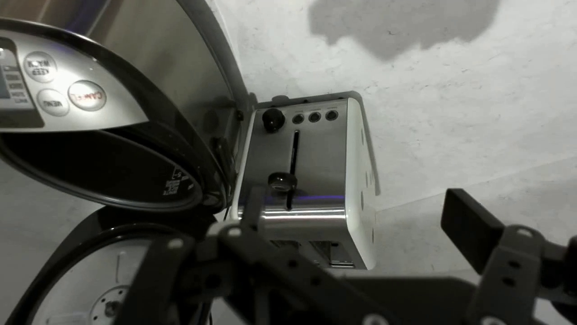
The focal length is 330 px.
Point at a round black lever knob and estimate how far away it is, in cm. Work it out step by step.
Pixel: (273, 116)
Opposite edges: (266, 110), (279, 129)
Size in the image = √((279 - 266)² + (129 - 110)²) = 23 px
Physical size ≈ 3.0 cm
Depth = focal length × physical size / size in the image = 330 × 3.0 / 23 = 43.0 cm
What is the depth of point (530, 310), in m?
0.07
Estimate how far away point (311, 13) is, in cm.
34.8
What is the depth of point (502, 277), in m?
0.09
